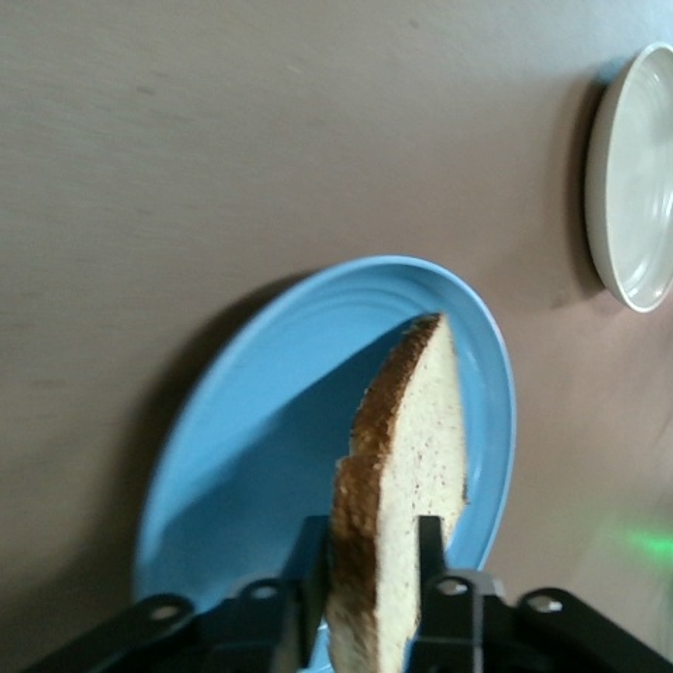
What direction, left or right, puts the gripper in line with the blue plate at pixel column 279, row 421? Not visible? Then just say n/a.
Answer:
Left
